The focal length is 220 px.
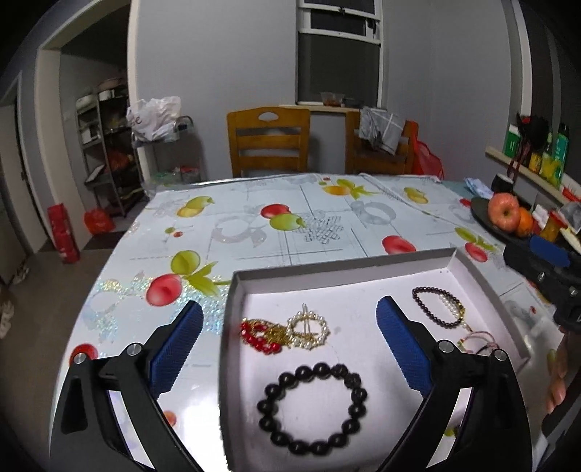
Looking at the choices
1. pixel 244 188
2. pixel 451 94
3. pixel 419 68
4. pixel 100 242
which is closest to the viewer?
pixel 244 188

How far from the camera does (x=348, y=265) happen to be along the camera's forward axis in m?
0.24

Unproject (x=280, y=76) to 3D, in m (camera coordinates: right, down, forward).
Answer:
(-0.051, -0.858, 0.942)

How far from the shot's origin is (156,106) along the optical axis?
75.4 centimetres

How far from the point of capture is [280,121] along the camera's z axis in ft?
3.29

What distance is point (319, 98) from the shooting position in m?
1.10

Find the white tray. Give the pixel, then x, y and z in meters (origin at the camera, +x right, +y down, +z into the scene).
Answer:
[341, 277], at (0.057, 0.042, 0.242)

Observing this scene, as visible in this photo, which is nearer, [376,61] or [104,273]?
[104,273]

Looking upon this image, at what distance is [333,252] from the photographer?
12.03 inches

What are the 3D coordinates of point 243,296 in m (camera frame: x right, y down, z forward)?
(-0.051, 0.061, 0.234)

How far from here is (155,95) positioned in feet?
2.90

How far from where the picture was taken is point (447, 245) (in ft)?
1.04

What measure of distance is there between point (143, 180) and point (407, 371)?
1.54 meters

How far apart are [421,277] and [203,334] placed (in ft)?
0.88

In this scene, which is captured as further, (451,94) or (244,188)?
(451,94)

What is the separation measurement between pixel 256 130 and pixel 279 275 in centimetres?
104.8

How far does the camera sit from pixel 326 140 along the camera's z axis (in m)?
1.18

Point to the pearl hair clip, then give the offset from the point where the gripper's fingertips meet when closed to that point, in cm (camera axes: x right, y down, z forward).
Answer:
(309, 326), offset (1.8, 5.0, 7.6)

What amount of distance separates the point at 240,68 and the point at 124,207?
6.033ft
